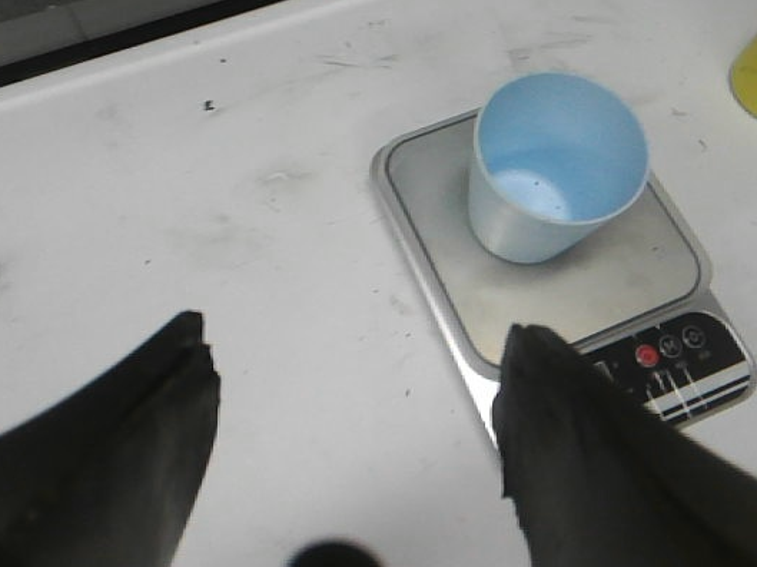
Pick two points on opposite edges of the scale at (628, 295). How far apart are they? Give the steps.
Real span ≈ 14.5 cm
Edges: (441, 329), (681, 216)
Span in pixels = √((681 − 441)² + (329 − 216)²) = 265 px
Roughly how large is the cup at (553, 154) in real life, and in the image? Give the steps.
Real span ≈ 8.7 cm
Edges: (469, 211), (625, 107)
Span in pixels = √((625 − 469)² + (211 − 107)²) = 187 px
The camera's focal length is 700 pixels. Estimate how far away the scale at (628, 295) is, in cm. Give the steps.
Distance = focal length × real span ÷ span in pixels = 700 × 14.5 ÷ 265 = 38.3 cm
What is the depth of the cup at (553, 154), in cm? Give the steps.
Distance = focal length × real span ÷ span in pixels = 700 × 8.7 ÷ 187 = 32.6 cm
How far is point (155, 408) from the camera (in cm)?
9.1
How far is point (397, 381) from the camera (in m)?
0.38
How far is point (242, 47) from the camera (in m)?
0.47
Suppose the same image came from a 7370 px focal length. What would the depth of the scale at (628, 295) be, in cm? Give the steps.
Distance = focal length × real span ÷ span in pixels = 7370 × 14.5 ÷ 265 = 403.3 cm
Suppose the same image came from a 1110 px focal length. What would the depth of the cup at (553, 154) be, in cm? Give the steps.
Distance = focal length × real span ÷ span in pixels = 1110 × 8.7 ÷ 187 = 51.6 cm
